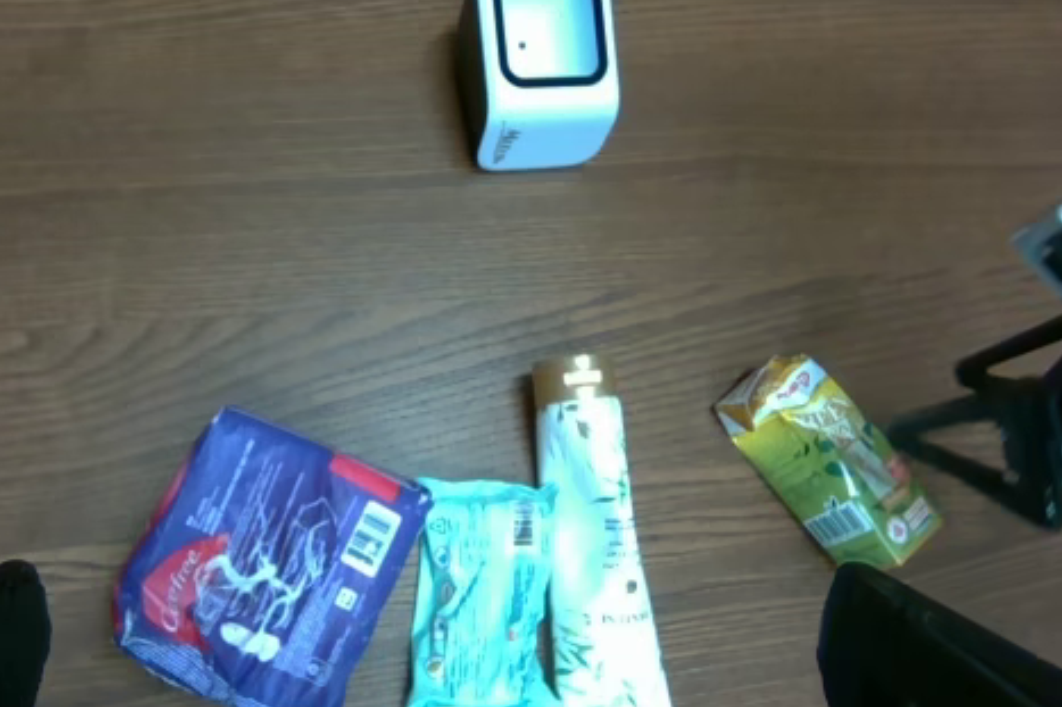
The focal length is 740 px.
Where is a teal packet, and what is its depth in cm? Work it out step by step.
Location: (492, 519)
Opposite edges: (417, 603), (544, 603)
Apparent size = 544 - 417 = 127 px
Actual size ~ 6.9 cm
Depth = focal length * actual size / apparent size = 740 * 6.9 / 127 = 40.2 cm
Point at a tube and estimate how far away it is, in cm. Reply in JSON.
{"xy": [603, 624], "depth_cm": 39.2}
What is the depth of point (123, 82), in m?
0.477
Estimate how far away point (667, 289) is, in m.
0.503
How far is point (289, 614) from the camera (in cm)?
34.1
